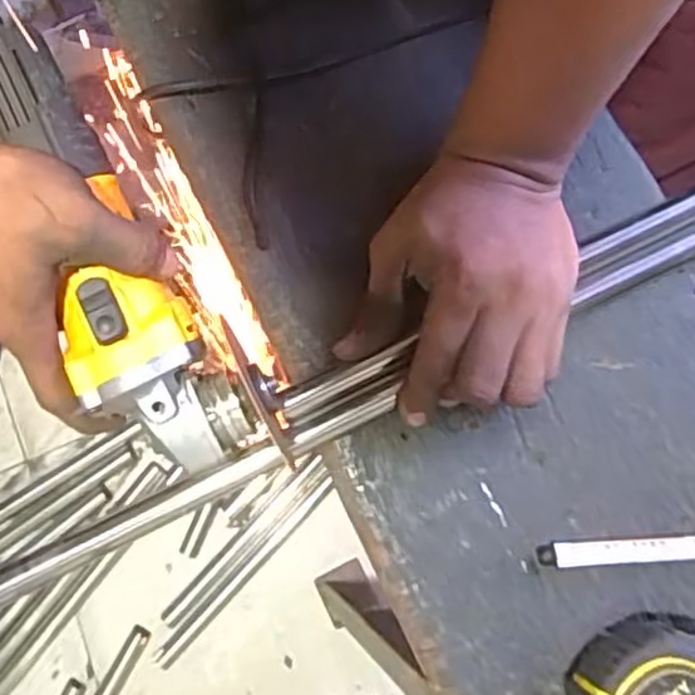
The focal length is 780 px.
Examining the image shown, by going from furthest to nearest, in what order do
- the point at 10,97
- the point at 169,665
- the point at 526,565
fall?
the point at 169,665, the point at 526,565, the point at 10,97

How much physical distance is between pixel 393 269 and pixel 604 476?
160 millimetres

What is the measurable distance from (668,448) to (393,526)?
15.6 cm

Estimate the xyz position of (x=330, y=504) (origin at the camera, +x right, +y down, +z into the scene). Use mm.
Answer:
(-22, 151, 839)

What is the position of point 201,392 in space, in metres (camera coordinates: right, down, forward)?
(-0.076, 0.020, 0.403)

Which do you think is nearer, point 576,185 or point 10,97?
point 10,97

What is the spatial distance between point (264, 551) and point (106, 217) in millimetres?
548

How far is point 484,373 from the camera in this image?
396mm

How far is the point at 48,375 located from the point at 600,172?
1.112 ft

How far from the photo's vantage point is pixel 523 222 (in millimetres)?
416

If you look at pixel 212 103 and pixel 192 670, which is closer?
pixel 212 103

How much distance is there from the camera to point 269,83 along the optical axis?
0.460m

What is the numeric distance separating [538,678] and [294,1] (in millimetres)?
396

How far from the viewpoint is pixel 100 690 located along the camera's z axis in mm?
816

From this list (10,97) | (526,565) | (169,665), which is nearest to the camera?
(10,97)

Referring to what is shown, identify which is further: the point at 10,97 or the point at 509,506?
the point at 509,506

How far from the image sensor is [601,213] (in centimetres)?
47.7

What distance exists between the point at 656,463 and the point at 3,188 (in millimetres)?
371

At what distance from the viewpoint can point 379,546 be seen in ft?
1.504

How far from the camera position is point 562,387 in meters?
0.465

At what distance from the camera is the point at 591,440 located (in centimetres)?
46.4

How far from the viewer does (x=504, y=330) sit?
0.395m

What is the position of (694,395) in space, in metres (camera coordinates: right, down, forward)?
(0.189, 0.021, 0.467)
